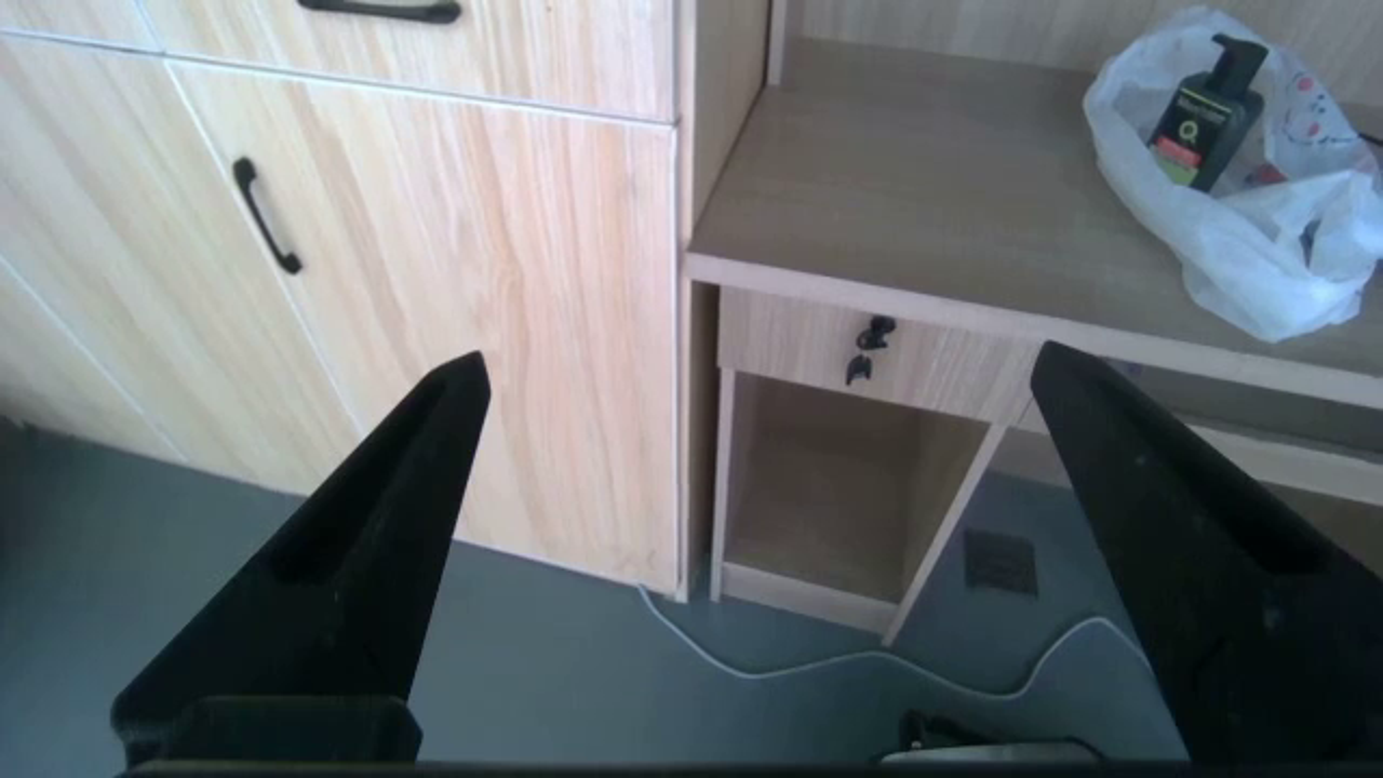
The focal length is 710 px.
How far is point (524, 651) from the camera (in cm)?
107.3
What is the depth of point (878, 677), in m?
1.04
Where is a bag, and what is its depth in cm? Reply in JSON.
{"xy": [1276, 238], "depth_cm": 52.0}
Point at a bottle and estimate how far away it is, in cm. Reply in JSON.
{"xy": [1213, 111], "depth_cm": 60.4}
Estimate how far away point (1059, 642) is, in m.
1.06
